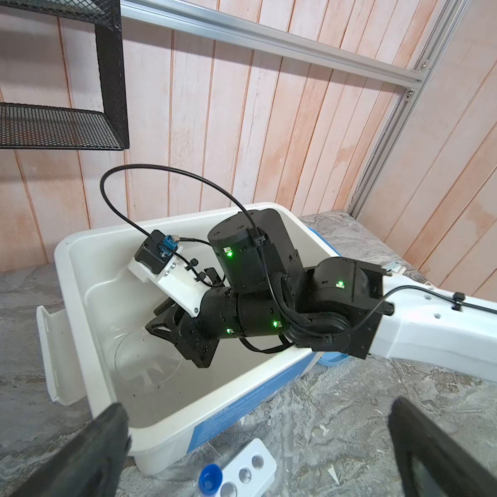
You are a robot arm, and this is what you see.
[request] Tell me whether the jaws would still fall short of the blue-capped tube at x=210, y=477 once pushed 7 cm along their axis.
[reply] no
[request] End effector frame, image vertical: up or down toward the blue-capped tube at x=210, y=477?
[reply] down
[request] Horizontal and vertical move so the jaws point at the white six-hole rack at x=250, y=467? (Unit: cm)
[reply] left: 0.5 cm and down: 23.7 cm
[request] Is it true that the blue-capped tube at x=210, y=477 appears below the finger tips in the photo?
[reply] yes
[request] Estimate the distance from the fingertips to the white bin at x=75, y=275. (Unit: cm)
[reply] 26.5 cm
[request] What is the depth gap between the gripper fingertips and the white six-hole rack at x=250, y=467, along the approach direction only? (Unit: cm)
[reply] 11.2 cm
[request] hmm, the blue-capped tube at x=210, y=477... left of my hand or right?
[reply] left
